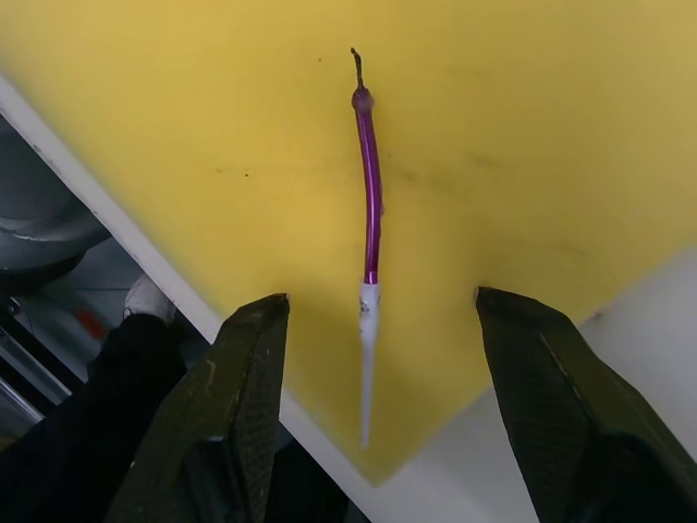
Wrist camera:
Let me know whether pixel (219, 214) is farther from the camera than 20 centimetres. No
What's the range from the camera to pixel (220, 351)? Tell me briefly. It's about 7.4 centimetres away.
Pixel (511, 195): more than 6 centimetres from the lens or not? Yes
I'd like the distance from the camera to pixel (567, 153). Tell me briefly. 8.9 centimetres, roughly.
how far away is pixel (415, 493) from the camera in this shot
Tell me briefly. It's roughly 12.5 centimetres from the lens.
